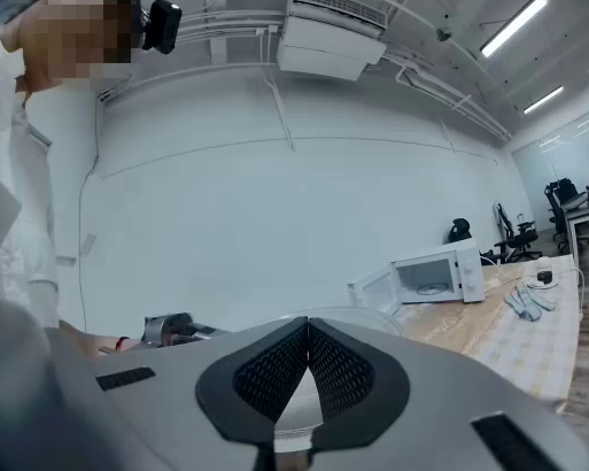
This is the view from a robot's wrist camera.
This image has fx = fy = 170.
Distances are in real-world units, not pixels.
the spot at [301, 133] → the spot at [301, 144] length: 0.1 m
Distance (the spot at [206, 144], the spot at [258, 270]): 1.0 m
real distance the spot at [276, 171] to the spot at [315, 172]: 0.3 m
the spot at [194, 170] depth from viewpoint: 1.1 m
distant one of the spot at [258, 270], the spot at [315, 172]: the spot at [315, 172]
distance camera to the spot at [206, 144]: 1.2 m
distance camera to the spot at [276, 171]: 1.3 m
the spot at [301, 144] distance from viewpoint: 1.3 m
